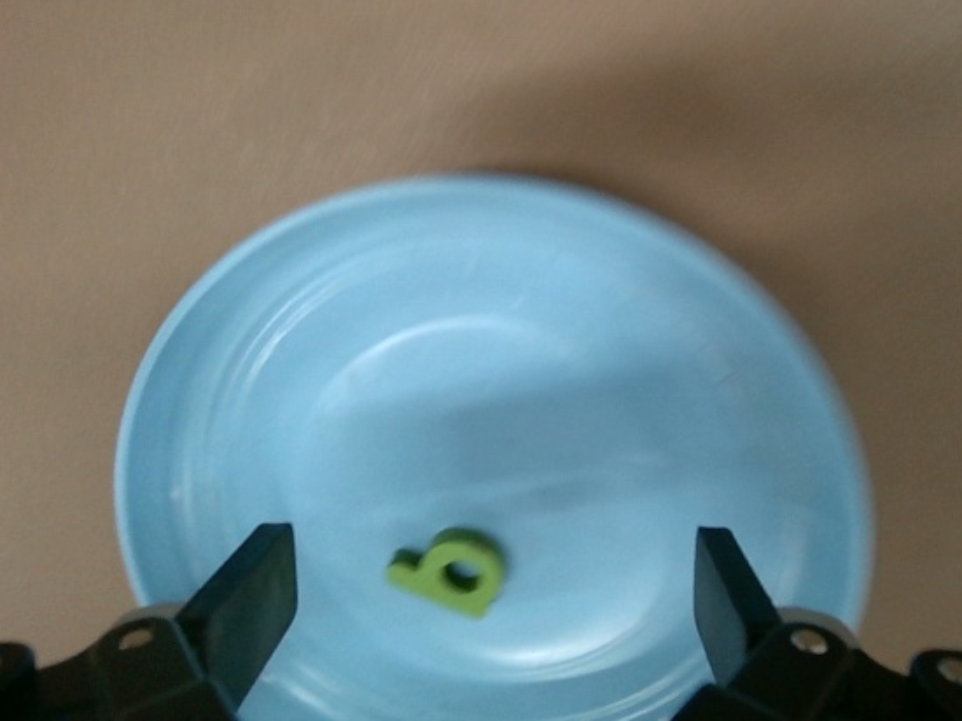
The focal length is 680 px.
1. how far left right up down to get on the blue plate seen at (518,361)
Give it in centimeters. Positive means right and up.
(+0.5, +4.6)
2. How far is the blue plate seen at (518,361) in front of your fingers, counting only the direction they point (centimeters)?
2.6
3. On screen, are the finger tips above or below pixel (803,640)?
above
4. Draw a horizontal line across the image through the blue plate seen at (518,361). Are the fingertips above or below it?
below
